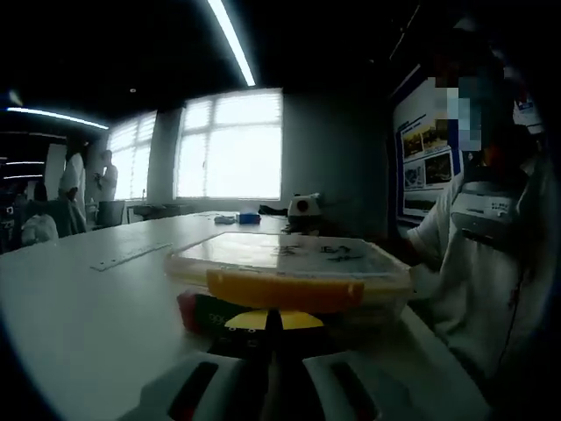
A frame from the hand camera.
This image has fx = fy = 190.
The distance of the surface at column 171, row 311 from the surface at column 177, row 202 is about 3.05 metres.
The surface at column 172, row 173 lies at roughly 2.71 metres from the camera.
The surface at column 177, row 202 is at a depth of 2.78 metres.
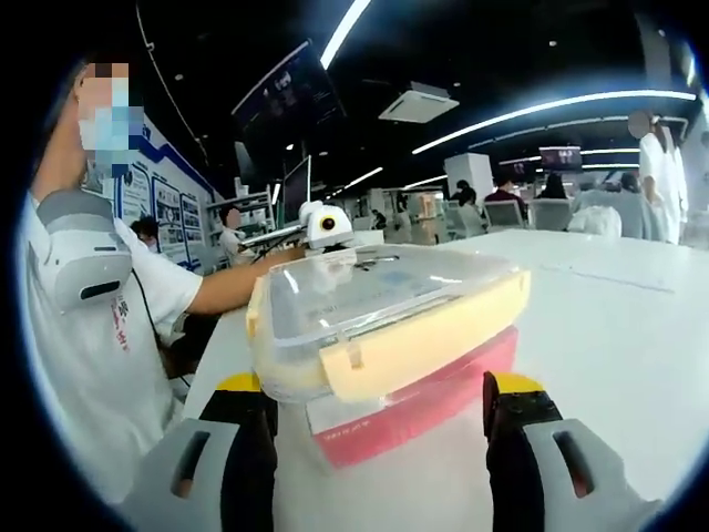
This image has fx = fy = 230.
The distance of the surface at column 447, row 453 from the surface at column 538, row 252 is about 0.59 metres.
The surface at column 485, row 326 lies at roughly 0.09 metres from the camera.
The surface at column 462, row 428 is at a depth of 0.12 metres.
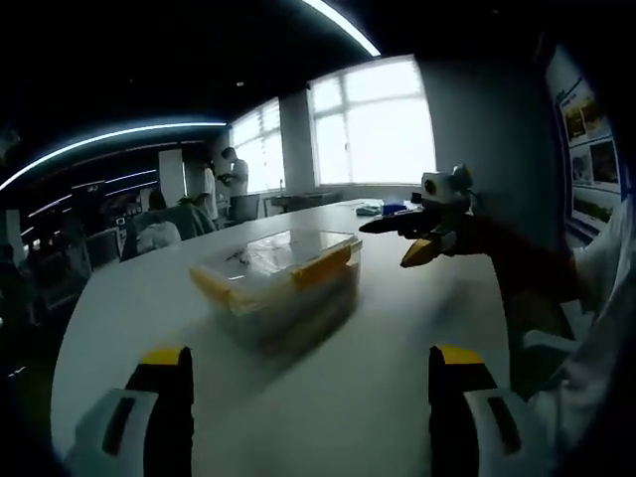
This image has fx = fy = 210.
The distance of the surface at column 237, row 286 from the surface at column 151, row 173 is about 6.49 metres.
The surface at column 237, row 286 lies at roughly 0.20 metres from the camera.
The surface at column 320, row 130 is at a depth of 2.87 metres.
